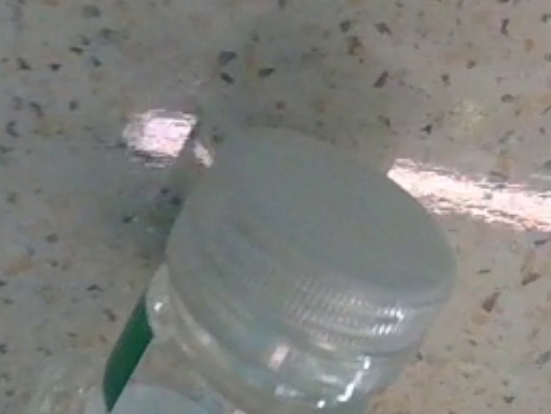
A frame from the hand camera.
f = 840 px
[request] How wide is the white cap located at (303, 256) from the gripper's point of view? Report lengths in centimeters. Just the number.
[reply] 3.9
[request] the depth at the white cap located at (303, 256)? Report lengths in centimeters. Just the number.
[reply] 11.5
